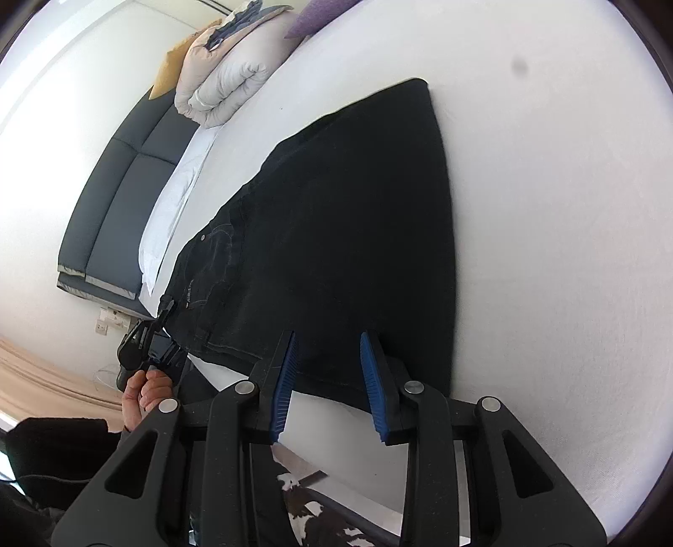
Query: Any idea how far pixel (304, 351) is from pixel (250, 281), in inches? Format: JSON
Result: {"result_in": 3.7}
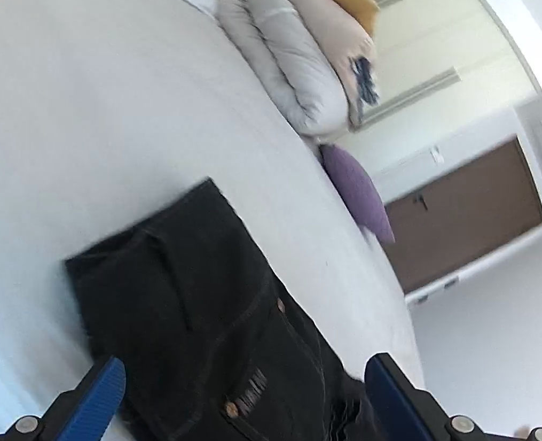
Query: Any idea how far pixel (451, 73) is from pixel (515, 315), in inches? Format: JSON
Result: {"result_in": 66.4}
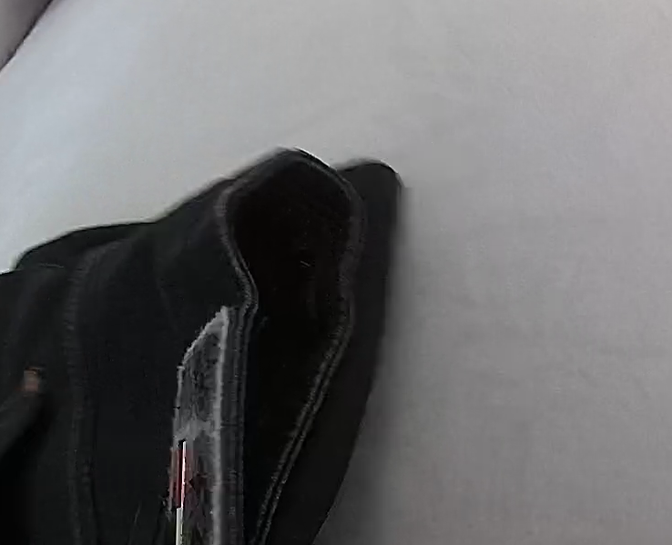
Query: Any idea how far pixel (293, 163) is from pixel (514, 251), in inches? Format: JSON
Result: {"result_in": 2.4}
